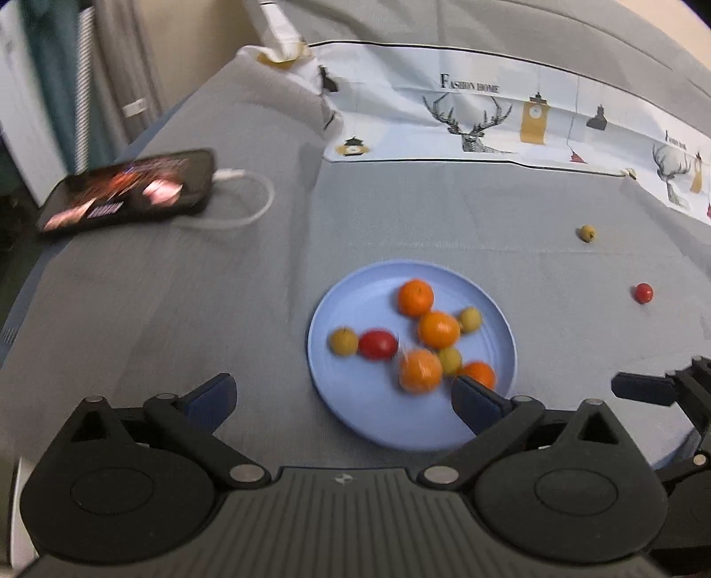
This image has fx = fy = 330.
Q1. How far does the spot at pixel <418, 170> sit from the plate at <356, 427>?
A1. 0.425 m

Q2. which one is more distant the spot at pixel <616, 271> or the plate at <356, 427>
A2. the spot at pixel <616, 271>

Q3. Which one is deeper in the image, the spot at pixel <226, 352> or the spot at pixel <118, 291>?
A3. the spot at pixel <226, 352>

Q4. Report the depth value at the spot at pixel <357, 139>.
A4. 0.576 m

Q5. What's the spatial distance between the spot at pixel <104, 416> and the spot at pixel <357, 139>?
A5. 0.611 m

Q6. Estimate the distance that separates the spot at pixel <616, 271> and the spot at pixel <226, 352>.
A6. 0.530 m

